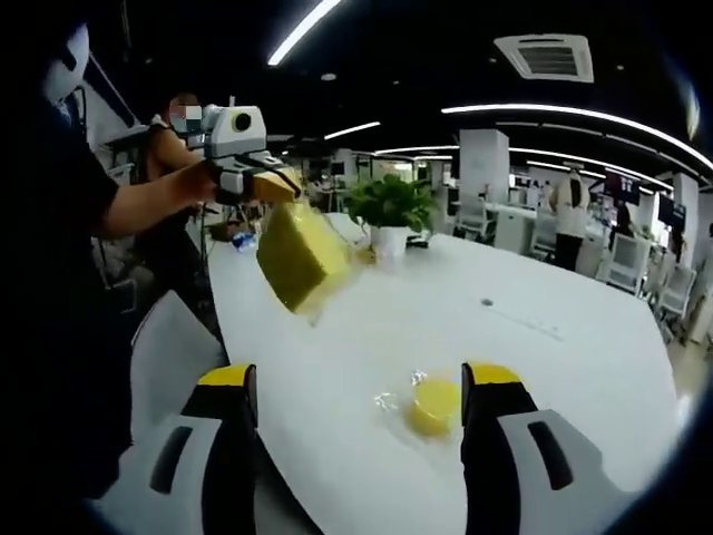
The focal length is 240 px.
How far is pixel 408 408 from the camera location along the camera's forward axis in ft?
0.959

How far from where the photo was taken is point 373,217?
84.7 centimetres

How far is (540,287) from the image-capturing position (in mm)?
622

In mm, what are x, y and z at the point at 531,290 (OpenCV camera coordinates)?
(558, 86, 604)

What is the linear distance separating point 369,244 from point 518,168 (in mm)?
6118

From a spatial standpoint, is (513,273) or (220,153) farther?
(513,273)

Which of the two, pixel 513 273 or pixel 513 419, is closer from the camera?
pixel 513 419

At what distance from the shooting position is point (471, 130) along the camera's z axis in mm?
4514

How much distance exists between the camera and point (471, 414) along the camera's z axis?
0.224 ft

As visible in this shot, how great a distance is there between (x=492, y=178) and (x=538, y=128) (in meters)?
1.798

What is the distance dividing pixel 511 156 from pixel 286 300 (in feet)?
22.014

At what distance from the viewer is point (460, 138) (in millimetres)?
4765

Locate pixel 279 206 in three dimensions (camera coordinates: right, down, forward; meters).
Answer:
(-0.073, -0.052, 0.204)

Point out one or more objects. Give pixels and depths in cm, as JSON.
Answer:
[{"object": "table", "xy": [557, 301], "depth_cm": 52.4}, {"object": "yellow-green block", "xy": [300, 255], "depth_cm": 18.9}, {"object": "round yellow block", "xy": [435, 405], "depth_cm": 25.6}]

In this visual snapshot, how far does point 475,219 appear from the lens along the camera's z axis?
3124 mm

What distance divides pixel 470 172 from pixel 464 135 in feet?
3.146

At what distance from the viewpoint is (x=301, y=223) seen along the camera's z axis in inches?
7.55

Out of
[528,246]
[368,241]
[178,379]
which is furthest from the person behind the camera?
[528,246]
